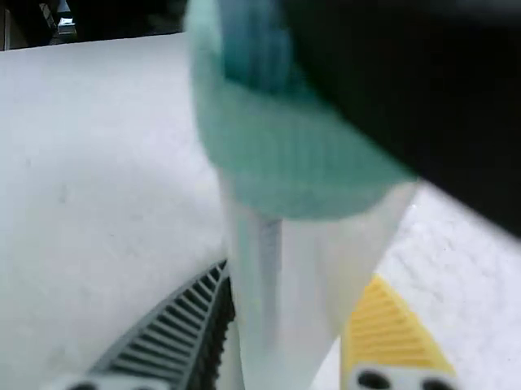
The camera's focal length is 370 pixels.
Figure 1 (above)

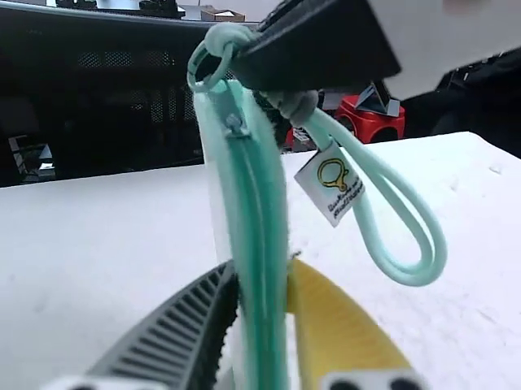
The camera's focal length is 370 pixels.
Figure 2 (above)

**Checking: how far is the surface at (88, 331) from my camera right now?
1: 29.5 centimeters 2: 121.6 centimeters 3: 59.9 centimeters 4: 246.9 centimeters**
1

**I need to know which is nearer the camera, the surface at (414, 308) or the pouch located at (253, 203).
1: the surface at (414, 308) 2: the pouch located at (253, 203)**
2

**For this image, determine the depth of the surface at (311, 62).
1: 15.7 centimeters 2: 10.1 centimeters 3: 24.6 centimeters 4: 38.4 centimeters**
2

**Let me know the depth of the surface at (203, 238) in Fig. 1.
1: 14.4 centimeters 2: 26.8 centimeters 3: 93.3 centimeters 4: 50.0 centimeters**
2

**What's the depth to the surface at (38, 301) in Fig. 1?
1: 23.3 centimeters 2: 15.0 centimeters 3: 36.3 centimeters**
1

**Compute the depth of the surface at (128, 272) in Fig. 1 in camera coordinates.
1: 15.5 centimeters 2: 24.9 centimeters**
2

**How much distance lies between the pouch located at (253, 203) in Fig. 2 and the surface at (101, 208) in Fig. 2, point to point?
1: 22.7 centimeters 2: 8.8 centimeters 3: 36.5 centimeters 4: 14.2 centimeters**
3

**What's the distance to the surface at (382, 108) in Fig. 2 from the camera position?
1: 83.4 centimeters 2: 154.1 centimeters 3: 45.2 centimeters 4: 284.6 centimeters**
2

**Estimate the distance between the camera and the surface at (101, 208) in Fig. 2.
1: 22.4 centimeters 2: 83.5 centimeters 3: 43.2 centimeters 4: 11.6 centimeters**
3

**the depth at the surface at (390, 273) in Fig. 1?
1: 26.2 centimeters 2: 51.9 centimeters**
1

